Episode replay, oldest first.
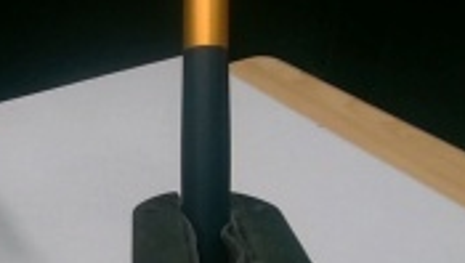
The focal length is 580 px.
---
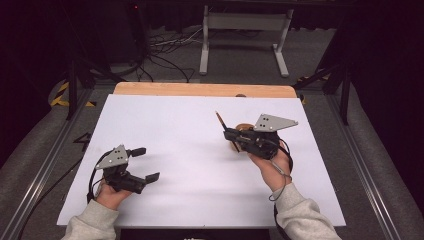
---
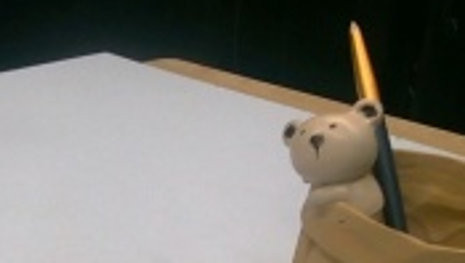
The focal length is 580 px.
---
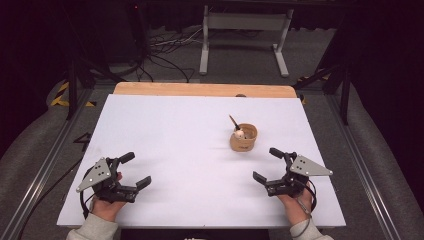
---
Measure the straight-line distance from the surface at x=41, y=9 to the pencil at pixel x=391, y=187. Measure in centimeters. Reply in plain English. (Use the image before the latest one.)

About 99.7 cm apart.

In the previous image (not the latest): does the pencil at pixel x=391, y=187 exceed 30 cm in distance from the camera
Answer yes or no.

No

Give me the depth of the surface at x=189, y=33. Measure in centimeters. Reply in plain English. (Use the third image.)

I'd say 152.0 cm.

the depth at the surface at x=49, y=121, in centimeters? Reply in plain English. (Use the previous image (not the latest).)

It's 48.4 cm away.

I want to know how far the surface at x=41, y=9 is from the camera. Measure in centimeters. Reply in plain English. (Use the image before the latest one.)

Looks like 108.0 cm.

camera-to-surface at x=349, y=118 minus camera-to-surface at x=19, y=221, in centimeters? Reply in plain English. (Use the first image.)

Depth difference is 20.0 cm.

